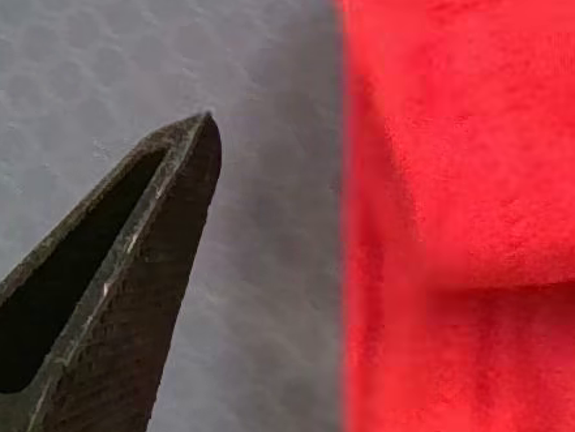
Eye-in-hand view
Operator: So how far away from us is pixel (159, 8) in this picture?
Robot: Roughly 15.5 cm.
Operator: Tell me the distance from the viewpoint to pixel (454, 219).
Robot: Close to 12.8 cm.
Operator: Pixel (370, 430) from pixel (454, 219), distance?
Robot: Roughly 3.7 cm in a straight line.
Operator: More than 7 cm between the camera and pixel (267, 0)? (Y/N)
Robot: Y
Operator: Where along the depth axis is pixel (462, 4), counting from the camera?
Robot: Roughly 13.4 cm from the viewpoint.
